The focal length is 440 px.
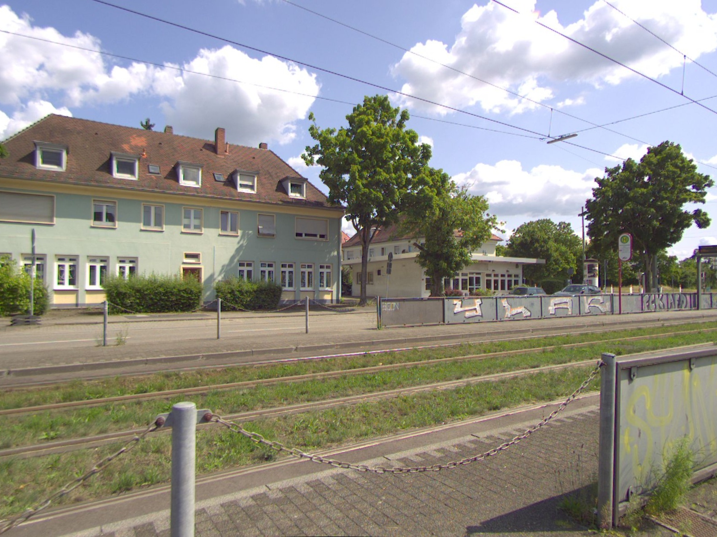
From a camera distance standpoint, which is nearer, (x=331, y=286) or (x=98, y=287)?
(x=98, y=287)

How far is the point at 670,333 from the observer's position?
13.4 m

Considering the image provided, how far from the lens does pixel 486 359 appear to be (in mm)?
8710

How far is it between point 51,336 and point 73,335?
0.59 metres

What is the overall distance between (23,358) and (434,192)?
24.0m

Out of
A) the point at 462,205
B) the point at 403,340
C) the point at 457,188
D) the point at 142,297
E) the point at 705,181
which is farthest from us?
the point at 705,181

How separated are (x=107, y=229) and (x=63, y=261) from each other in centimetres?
258

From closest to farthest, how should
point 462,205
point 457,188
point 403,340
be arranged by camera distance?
point 403,340, point 462,205, point 457,188

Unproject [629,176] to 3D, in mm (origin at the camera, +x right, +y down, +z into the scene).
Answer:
(24805, -8087, 41952)

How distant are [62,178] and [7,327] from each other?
33.5 ft

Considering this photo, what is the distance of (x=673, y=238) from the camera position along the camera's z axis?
131 ft

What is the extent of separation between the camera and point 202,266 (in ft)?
83.4

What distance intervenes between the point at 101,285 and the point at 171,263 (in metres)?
5.03

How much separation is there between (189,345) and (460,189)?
26329 mm

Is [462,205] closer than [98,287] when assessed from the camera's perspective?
No

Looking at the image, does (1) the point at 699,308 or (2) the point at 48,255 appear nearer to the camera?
(2) the point at 48,255

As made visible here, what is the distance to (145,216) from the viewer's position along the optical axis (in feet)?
78.6

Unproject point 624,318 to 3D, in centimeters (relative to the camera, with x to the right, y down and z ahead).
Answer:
(1001, 183, 1722)

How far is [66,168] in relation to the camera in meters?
22.5

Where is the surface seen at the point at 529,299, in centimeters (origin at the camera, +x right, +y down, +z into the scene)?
(649, 114, 1721)

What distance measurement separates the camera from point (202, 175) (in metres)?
27.0

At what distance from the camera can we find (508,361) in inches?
339

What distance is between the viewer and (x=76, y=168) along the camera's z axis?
2286 centimetres
